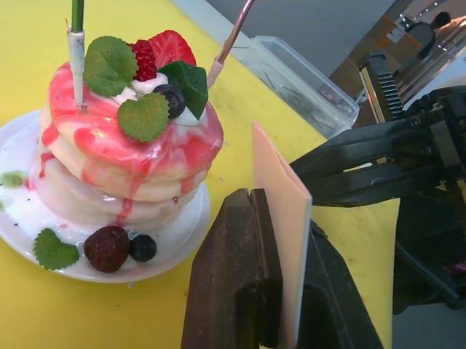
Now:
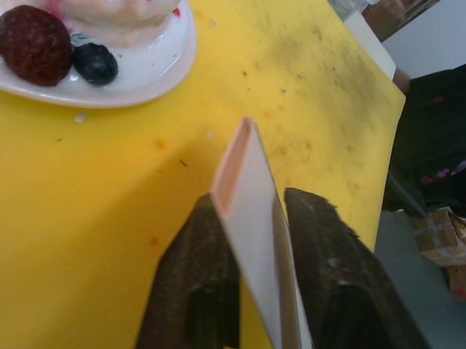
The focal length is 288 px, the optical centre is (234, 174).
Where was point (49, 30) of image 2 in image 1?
[118, 240]
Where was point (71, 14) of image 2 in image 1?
[129, 223]
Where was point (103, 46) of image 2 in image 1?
[147, 235]
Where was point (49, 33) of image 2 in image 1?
[118, 242]
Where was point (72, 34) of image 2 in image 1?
[129, 233]
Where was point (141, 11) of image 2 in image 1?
[171, 210]
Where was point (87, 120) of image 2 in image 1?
[136, 286]
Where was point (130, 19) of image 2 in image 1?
[164, 214]
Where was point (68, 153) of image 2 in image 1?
[125, 316]
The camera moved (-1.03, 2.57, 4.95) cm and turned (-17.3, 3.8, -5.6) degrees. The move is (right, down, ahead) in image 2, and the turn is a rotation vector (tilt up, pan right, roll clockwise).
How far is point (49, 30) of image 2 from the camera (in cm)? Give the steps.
Same point in image 1: (118, 240)
Lens distortion: small
Without the rotation = (118, 240) rotated by (17.3, -3.8, 5.6) degrees = (96, 140)
Disparity in y = 140 - 30 = 110 px
Pixels from centre = 140 - 174 = -34 px
Depth = (focal length × move down - pixels from centre × move ahead) / disparity = (288 × 2.57 - (-34) × 4.95) / 110 = (740.16 - (-168.3)) / 110 = 908.46 / 110 = 8.3 cm
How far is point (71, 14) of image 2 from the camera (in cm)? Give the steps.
Same point in image 1: (129, 223)
Lens distortion: small
Without the rotation = (129, 223) rotated by (17.3, -3.8, 5.6) degrees = (107, 124)
Disparity in y = 124 - 14 = 110 px
Pixels from centre = 124 - 174 = -50 px
Depth = (focal length × move down - pixels from centre × move ahead) / disparity = (288 × 2.57 - (-50) × 4.95) / 110 = (740.16 - (-247.5)) / 110 = 987.66 / 110 = 9.0 cm
